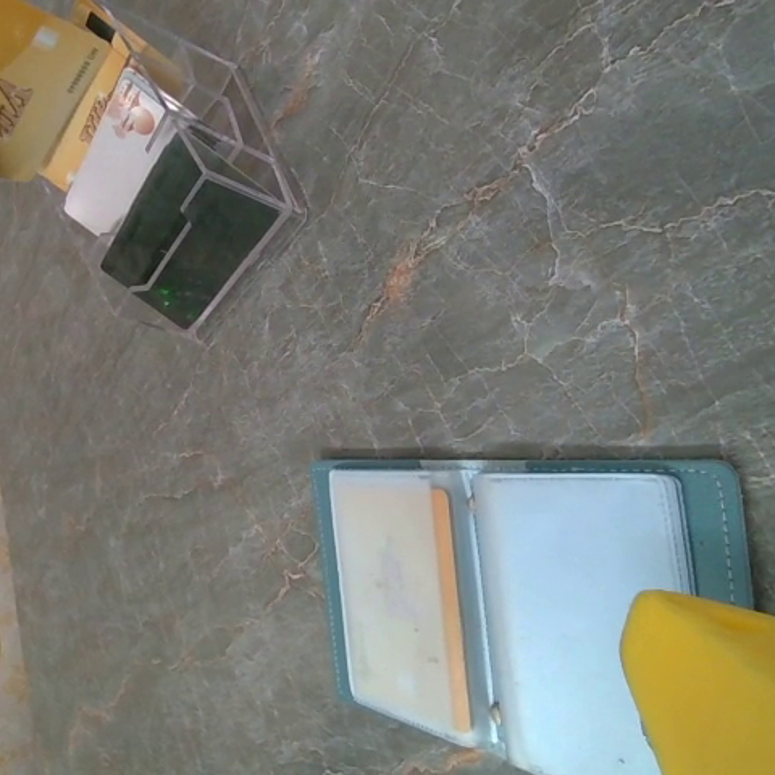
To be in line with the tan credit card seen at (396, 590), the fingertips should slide 33 mm right.
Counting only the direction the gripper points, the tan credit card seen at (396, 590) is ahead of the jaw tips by 110 mm.
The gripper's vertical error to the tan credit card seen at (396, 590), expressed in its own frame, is 102 mm down.
